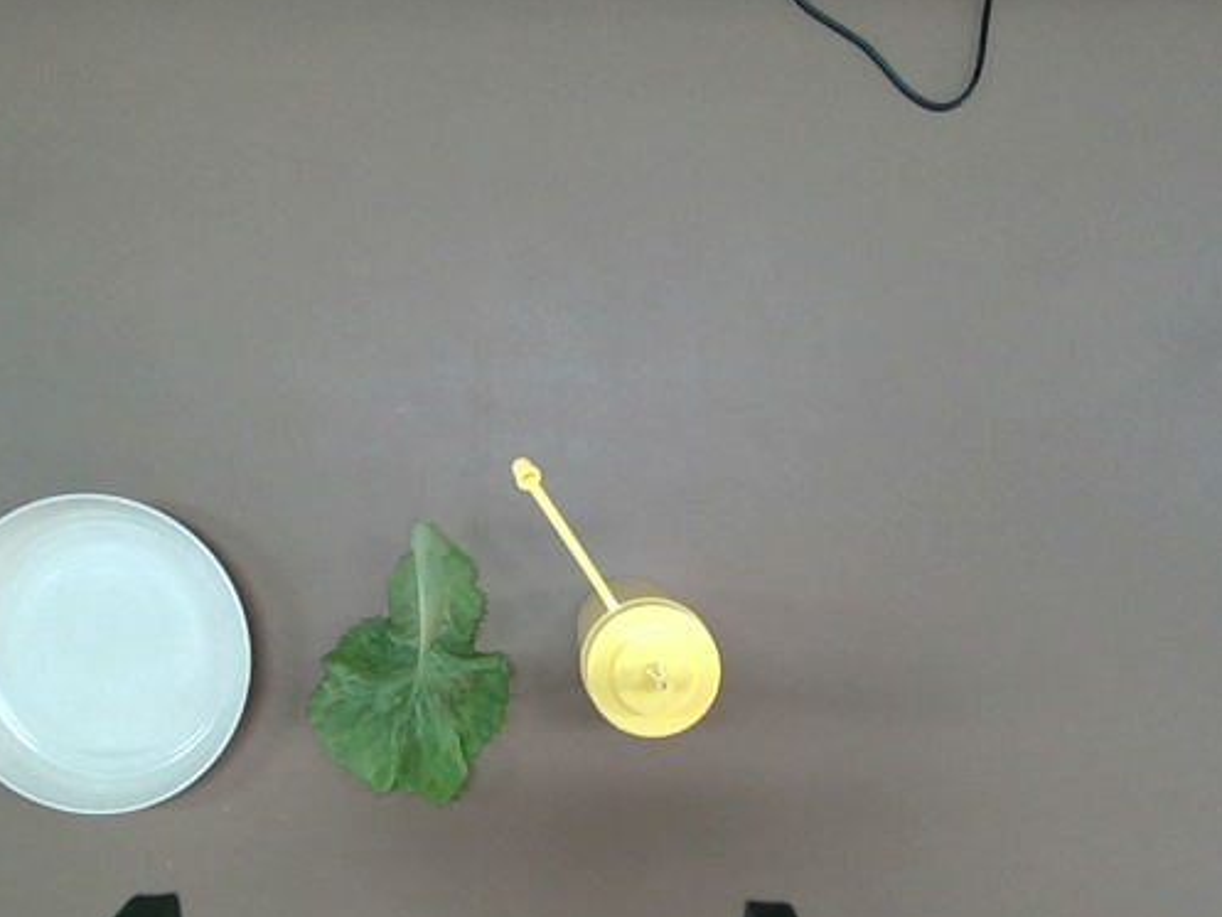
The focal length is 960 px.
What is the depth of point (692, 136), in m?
0.572
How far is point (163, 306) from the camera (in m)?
0.587
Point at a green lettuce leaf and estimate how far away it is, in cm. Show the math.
Position in the image: (406, 711)
Endpoints: (358, 776), (481, 592)
Apparent span = √((481 - 358)² + (776 - 592)²) = 221 px
Physical span ≈ 14.0 cm
Depth = focal length · physical span / apparent span = 960 · 14.0 / 221 = 60.8 cm
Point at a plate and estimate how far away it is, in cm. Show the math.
Position in the image: (89, 623)
Endpoints: (90, 495), (90, 812)
Apparent span = 812 - 495 = 317 px
Physical span ≈ 19.7 cm
Depth = focal length · physical span / apparent span = 960 · 19.7 / 317 = 59.7 cm
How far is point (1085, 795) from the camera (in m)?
0.596
